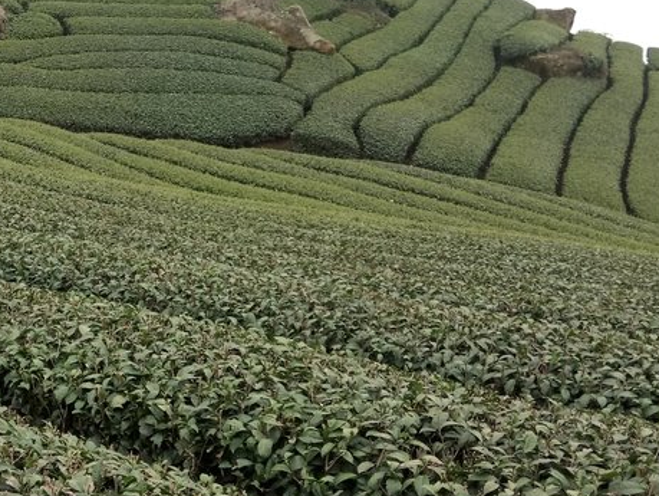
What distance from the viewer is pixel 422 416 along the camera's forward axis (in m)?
7.29

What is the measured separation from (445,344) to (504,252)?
10452 mm

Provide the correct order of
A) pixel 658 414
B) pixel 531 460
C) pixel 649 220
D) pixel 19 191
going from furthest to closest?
pixel 649 220, pixel 19 191, pixel 658 414, pixel 531 460

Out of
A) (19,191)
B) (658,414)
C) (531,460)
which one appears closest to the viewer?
(531,460)

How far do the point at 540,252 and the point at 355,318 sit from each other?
424 inches

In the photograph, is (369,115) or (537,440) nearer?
(537,440)

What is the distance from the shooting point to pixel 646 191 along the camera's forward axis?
1765 inches

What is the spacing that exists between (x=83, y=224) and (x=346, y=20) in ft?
145

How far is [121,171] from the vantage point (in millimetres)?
31678

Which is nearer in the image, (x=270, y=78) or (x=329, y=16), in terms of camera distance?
(x=270, y=78)

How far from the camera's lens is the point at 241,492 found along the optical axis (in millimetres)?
6210

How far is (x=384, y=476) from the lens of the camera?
656cm

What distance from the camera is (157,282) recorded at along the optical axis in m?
12.5

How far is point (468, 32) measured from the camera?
61.7 meters

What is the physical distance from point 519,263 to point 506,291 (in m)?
3.54

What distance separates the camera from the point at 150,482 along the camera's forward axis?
551 cm

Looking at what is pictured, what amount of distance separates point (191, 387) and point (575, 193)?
3790cm

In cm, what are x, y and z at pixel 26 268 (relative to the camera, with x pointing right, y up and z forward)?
(-450, -28, 1299)

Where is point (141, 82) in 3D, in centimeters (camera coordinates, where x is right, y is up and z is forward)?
(-903, 788, 4313)

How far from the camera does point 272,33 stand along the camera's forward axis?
169 feet

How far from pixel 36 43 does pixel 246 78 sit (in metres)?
11.0

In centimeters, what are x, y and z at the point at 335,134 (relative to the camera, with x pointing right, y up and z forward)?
(13, 516, 4268)

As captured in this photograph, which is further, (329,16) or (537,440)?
(329,16)
